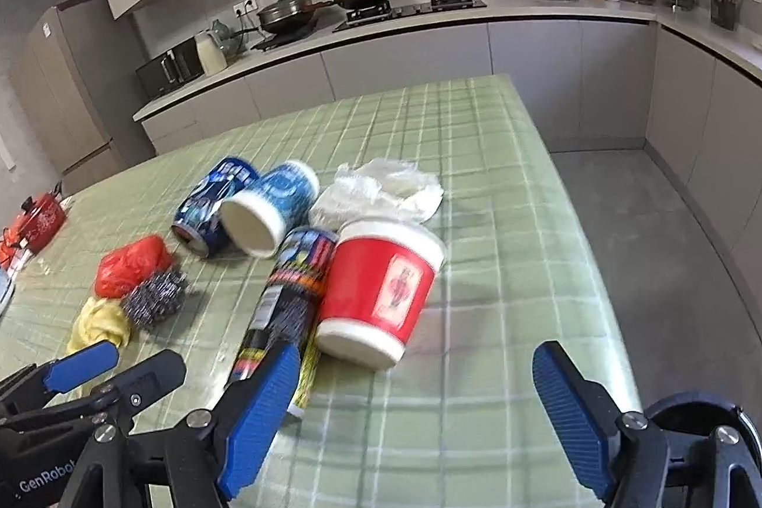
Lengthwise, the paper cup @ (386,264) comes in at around 0.09 m.
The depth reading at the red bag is 0.30 m.
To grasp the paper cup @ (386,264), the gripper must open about 0.06 m.
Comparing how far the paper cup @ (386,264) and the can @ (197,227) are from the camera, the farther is the can.
